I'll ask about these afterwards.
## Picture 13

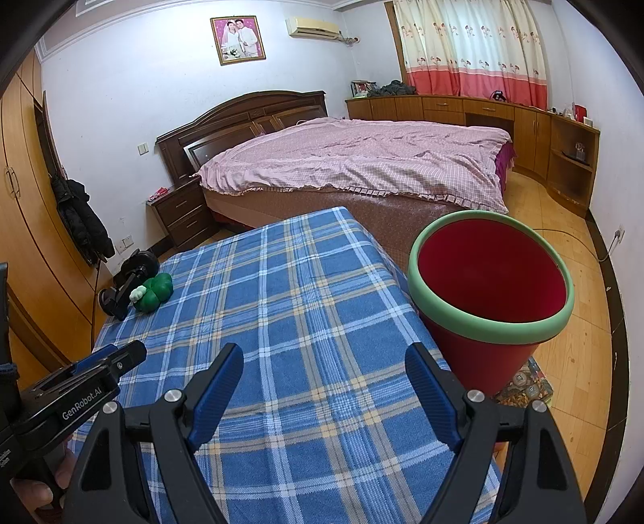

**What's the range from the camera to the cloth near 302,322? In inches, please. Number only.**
11.3

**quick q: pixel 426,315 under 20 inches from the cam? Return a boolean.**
True

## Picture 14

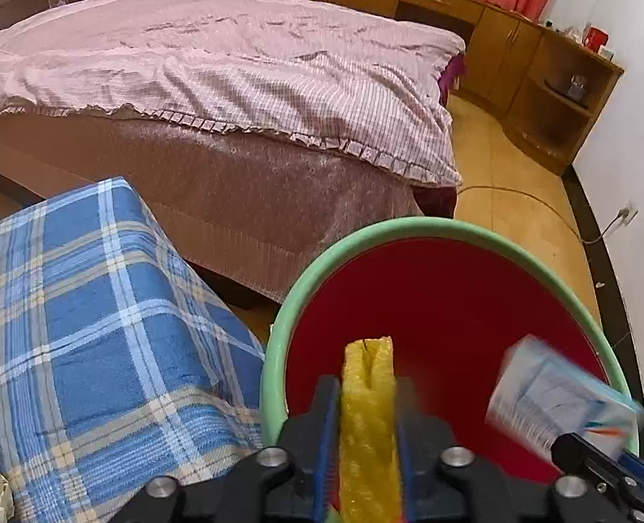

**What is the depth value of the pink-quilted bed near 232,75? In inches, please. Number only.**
24.5

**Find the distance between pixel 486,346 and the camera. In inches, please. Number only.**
11.9

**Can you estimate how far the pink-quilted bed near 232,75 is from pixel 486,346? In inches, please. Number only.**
24.5

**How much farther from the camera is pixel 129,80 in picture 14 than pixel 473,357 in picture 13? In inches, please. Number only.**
16.9

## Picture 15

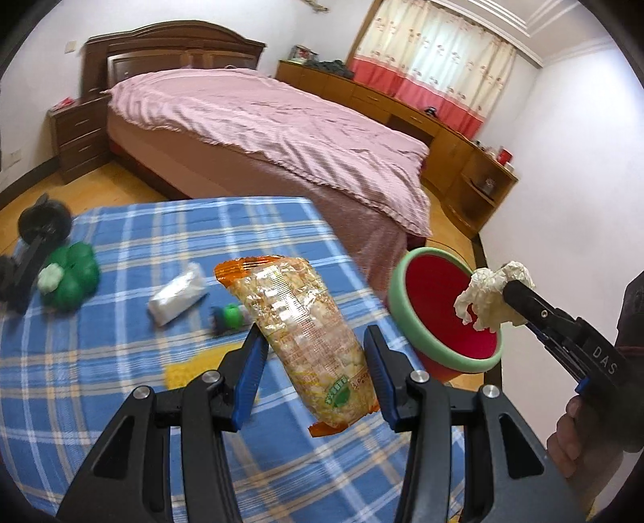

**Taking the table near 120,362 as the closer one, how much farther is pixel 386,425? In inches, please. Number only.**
1.9

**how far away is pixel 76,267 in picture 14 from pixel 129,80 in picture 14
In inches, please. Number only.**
25.2

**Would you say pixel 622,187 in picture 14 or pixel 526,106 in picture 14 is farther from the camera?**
pixel 526,106 in picture 14

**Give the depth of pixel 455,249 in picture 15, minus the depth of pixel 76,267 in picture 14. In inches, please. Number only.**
65.1

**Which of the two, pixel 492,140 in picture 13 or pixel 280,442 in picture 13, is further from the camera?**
pixel 492,140 in picture 13

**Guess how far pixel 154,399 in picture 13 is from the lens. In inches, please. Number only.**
9.1

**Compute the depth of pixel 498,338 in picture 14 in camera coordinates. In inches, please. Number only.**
11.5

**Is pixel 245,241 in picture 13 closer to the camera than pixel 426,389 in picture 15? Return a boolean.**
False

